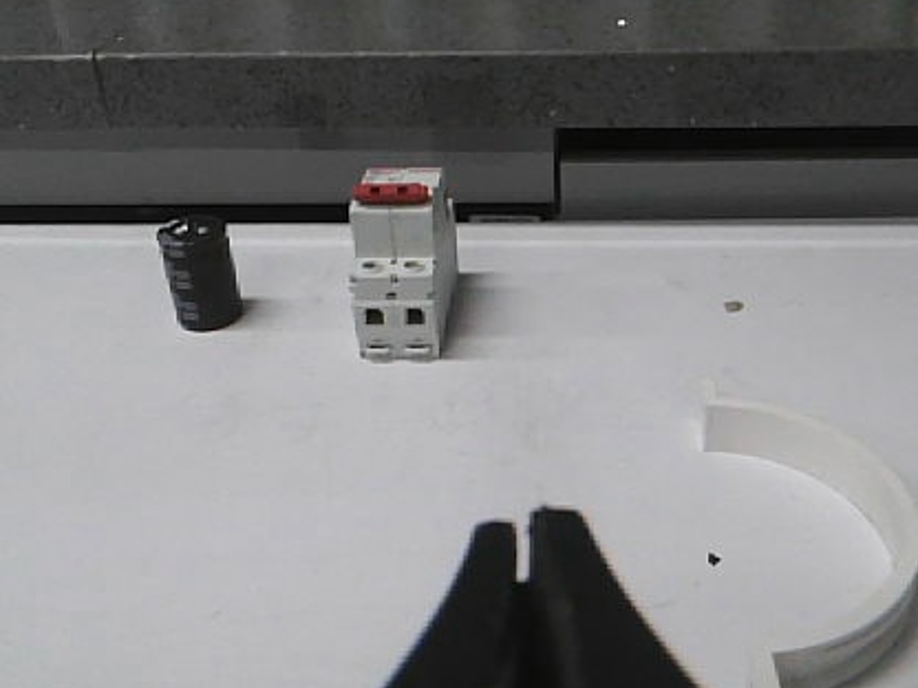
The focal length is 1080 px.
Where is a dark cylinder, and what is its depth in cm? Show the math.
Position in the image: (193, 241)
Edges: (187, 216), (214, 330)
Size in the image = sqrt((214 - 187)^2 + (330 - 216)^2) = 117 px
Physical size: about 5.3 cm
Distance = focal length * physical size / size in the image = 1080 * 5.3 / 117 = 48.9 cm
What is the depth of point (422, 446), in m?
0.418
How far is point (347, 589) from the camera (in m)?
0.354
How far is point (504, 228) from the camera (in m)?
0.578
